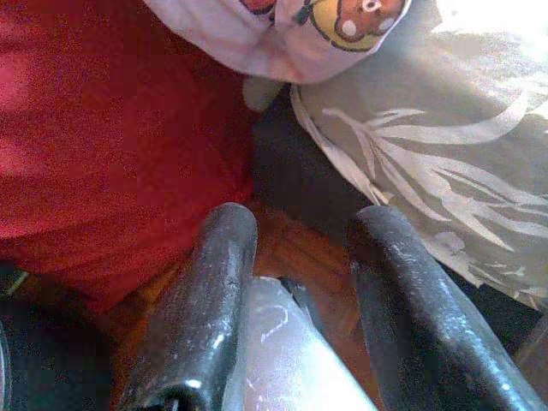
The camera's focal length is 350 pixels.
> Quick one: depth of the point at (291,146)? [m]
0.417 m.
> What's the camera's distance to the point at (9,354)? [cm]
29.6 cm.
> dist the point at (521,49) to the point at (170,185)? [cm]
37.2 cm.
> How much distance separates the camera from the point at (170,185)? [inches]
17.1 in.
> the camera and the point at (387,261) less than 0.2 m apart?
Yep.
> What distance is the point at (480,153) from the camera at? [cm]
26.7 cm.
